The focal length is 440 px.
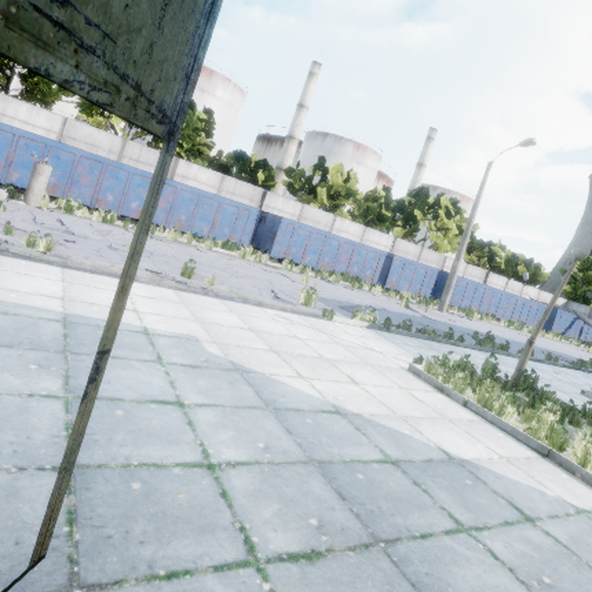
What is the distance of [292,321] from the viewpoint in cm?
995

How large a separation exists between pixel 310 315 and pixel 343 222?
2162 cm

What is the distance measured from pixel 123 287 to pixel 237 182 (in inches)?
1044

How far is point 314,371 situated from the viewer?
6.95 m

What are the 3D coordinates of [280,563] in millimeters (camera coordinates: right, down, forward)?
(-80, 1630, 2956)

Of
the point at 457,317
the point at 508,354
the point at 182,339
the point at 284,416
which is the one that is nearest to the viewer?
the point at 284,416

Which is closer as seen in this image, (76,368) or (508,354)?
(76,368)

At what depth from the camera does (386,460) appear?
15.6 feet

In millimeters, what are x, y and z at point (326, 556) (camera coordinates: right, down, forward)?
(223, 1700, 3132)

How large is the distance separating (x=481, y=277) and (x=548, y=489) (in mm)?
38174

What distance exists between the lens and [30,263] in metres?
7.96

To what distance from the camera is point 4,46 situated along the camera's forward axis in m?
1.13

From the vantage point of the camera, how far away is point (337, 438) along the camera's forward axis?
16.1 ft

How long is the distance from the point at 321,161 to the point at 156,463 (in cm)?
3244

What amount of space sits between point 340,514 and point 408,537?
1.80 feet

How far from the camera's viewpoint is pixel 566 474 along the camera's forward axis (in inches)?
233

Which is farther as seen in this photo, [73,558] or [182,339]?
[182,339]

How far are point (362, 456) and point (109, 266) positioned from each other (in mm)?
7165

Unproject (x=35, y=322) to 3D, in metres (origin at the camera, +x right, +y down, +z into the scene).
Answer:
(-3.03, 0.27, 5.48)

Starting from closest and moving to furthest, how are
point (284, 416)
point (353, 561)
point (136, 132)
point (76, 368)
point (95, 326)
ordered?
point (353, 561)
point (76, 368)
point (284, 416)
point (95, 326)
point (136, 132)

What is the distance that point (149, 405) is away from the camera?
439 cm

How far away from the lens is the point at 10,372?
4226 millimetres

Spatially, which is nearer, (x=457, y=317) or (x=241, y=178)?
(x=457, y=317)
